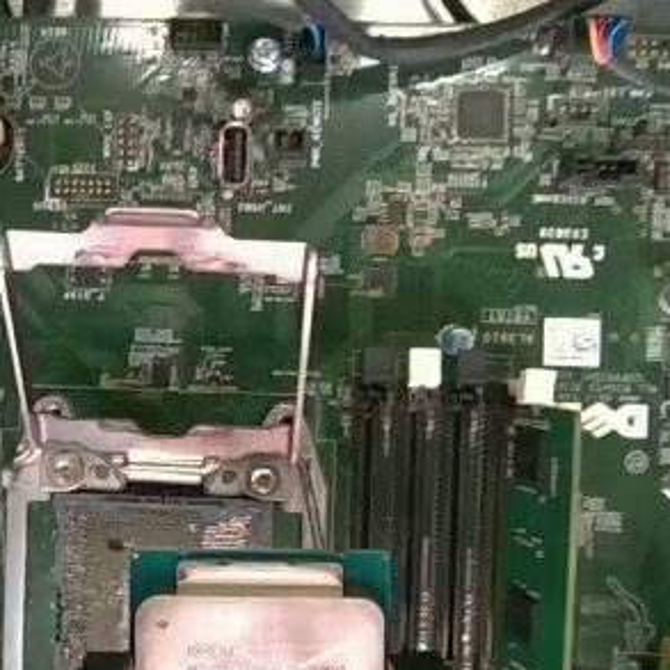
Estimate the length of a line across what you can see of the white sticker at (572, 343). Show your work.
Actual span ~ 1.3 cm
Edge pixels: (543, 343), (600, 343)
Apparent span = 600 - 543 = 57 px
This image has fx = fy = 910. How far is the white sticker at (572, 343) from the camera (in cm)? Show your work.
Distance from the camera = focal length * actual span / apparent span = 910 * 1.3 / 57 = 20.8 cm
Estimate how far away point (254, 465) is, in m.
0.208
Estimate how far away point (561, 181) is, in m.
0.213
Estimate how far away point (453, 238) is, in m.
0.214
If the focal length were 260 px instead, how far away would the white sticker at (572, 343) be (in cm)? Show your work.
Distance from the camera = focal length * actual span / apparent span = 260 * 1.3 / 57 = 5.9 cm
